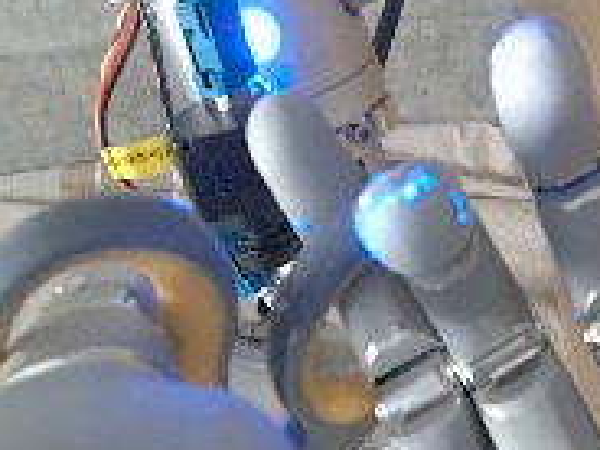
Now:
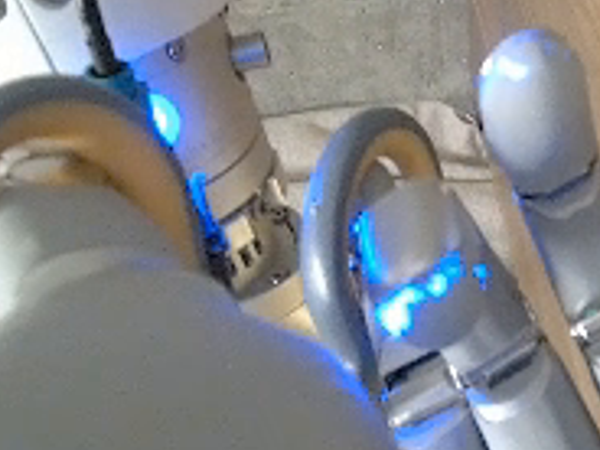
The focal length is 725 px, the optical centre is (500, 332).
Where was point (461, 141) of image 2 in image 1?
[506, 162]
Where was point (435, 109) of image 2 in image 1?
[481, 130]
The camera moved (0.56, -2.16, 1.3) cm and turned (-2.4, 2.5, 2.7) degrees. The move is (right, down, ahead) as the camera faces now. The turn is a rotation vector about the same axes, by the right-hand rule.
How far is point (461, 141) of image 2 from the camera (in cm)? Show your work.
Match in image 1: (506, 162)
Lens distortion: small, but non-square pixels can throw off triangulation
Estimated depth ~ 102.3 cm
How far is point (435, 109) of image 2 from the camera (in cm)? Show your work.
Match in image 1: (481, 130)
Lens distortion: small, but non-square pixels can throw off triangulation
Estimated depth ~ 105.0 cm
